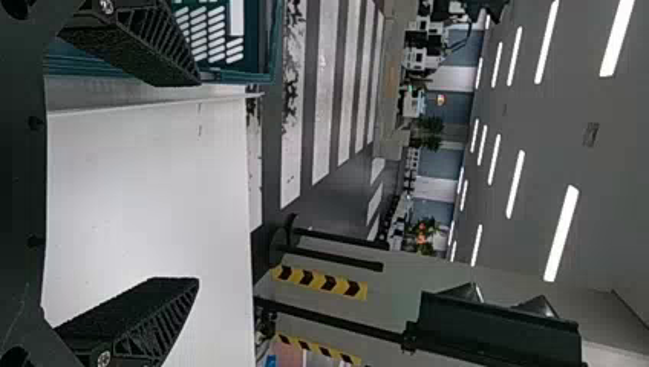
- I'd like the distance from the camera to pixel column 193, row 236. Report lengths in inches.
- Looks like 21.9 inches.
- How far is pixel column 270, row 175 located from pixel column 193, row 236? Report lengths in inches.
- 76.7 inches
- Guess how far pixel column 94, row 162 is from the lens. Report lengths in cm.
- I'd estimate 37.2 centimetres.
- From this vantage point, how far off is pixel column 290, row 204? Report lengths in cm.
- Somewhere near 294.0 centimetres.
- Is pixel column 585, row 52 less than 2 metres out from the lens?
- No.
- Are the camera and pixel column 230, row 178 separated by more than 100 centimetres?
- No.
